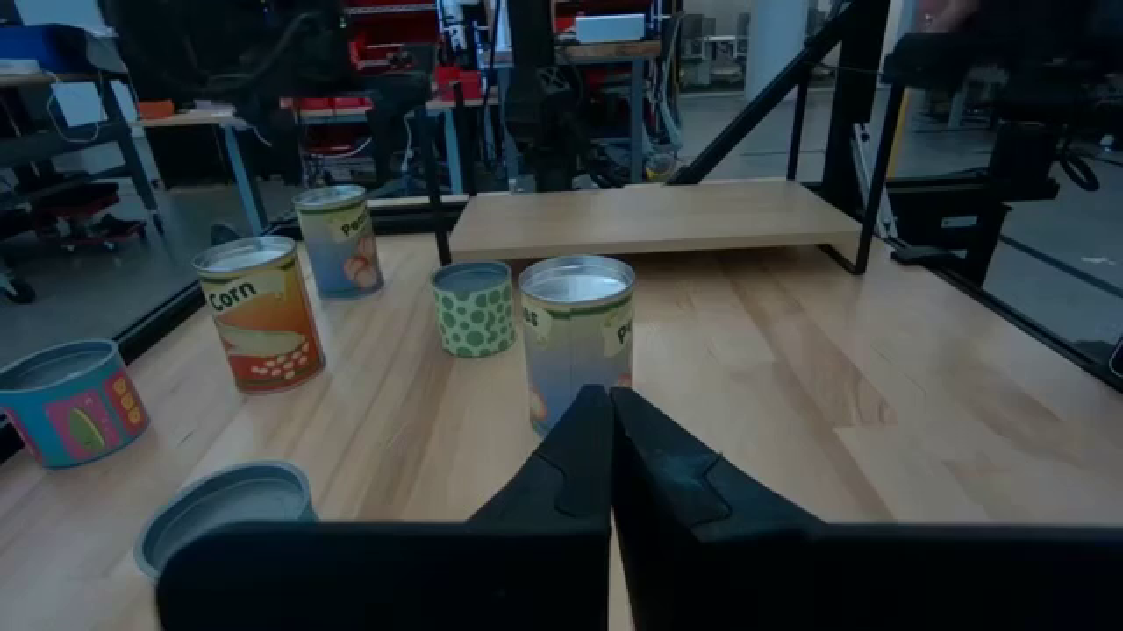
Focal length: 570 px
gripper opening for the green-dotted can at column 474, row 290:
5.8 cm
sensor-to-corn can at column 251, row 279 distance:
39.0 cm
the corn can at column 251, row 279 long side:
11.5 cm
